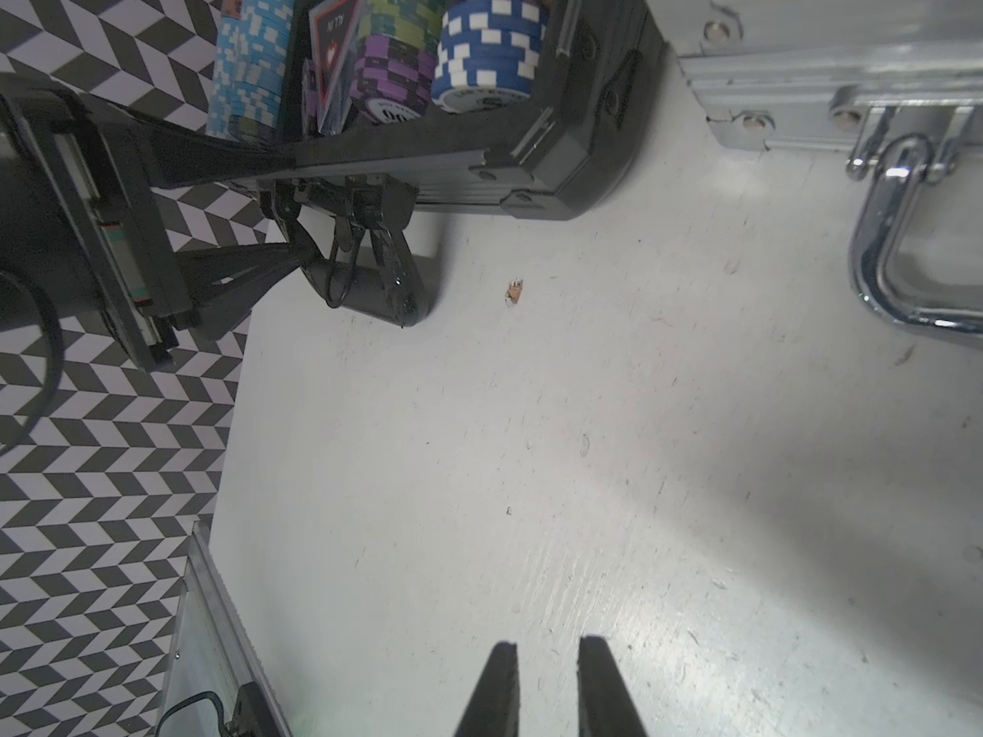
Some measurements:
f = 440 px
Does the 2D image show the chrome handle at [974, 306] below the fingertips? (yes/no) no
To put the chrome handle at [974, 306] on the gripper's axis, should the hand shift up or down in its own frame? up
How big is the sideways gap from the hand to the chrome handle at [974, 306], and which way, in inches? 4.1 inches right
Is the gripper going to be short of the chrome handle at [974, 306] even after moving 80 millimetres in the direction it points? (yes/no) no
